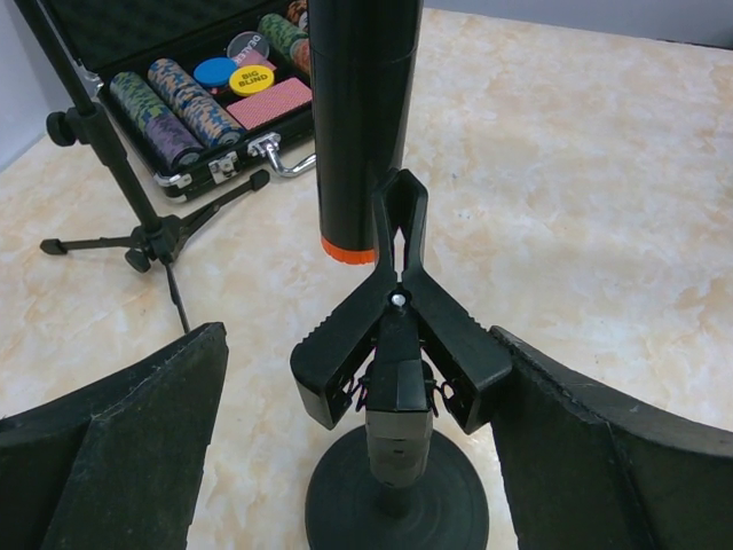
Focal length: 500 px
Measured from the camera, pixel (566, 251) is 41.9 cm away.
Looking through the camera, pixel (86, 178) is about 50.0 cm away.
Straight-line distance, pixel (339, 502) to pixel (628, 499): 25.5 cm.
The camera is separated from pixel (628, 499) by 7.0 cm.
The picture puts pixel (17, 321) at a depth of 39.7 cm.
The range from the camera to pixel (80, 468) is 7.1 cm.
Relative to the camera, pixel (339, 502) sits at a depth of 29.6 cm.
